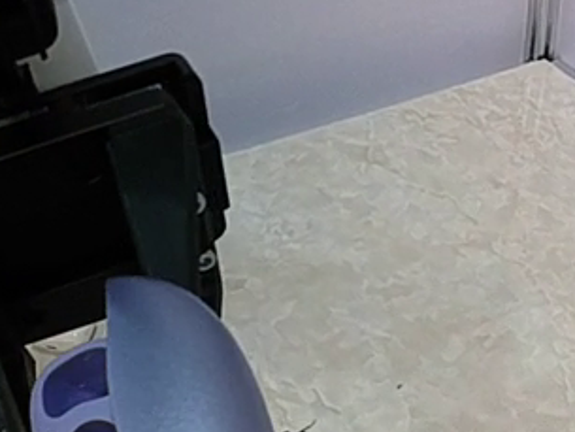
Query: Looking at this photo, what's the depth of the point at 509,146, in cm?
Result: 64.1 cm
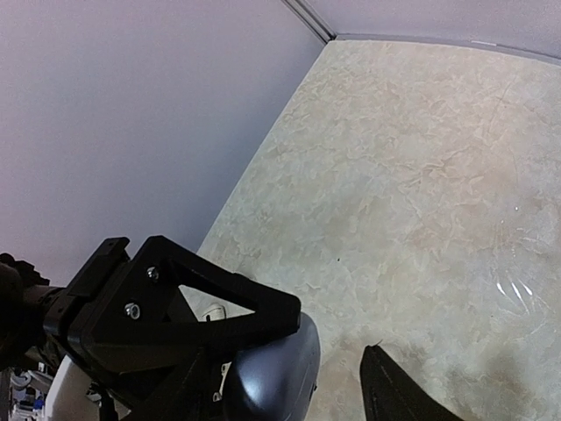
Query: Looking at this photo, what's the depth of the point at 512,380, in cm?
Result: 19.7 cm
